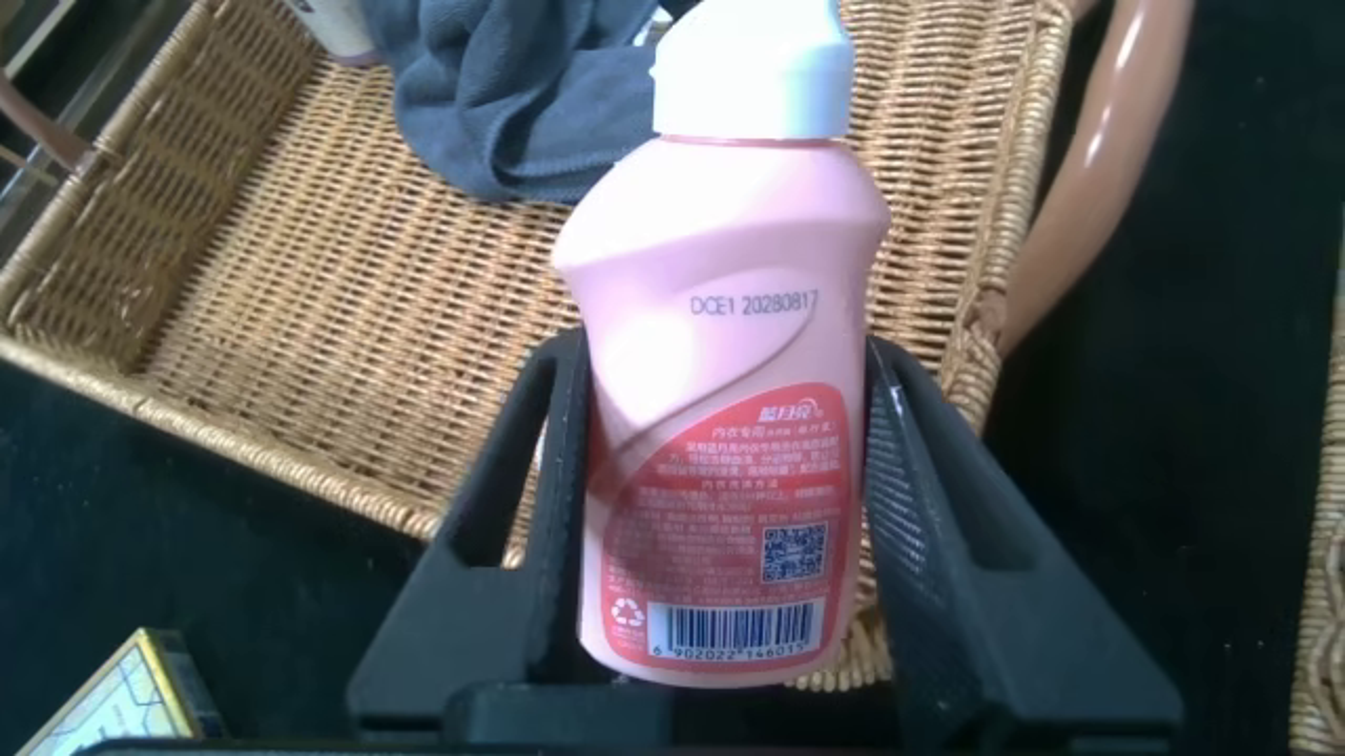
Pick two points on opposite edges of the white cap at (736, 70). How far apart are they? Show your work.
Physical span ≈ 2.8 cm
Endpoints: (654, 70), (852, 70)
Apparent span = 852 − 654 = 198 px
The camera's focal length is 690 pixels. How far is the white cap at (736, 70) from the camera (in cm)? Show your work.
Distance from the camera = focal length × physical span ÷ apparent span = 690 × 2.8 ÷ 198 = 9.8 cm
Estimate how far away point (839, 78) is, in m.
0.096
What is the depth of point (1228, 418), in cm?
20.5
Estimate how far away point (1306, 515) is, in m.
0.189
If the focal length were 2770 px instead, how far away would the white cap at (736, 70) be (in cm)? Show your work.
Distance from the camera = focal length × physical span ÷ apparent span = 2770 × 2.8 ÷ 198 = 39.2 cm
